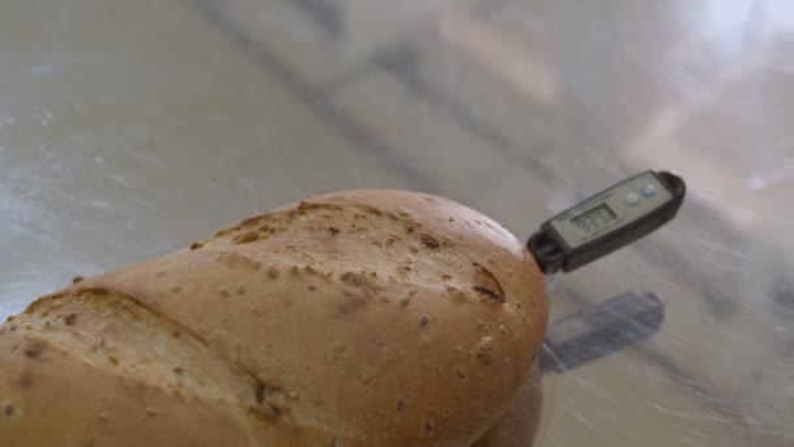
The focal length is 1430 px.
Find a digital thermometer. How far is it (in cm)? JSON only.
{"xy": [607, 221], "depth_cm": 64.9}
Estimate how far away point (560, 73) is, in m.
0.824
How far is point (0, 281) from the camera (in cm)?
68.5
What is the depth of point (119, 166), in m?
0.740
